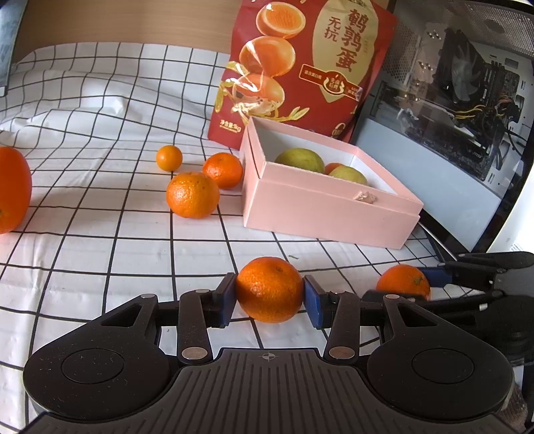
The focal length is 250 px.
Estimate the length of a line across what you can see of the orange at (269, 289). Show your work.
Actual span ≈ 3.8 cm
Opposite edges: (269, 257), (269, 322)
Span in the image = 322 − 257 = 65 px
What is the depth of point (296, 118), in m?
0.379
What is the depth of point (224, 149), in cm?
40.4
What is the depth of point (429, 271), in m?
0.195
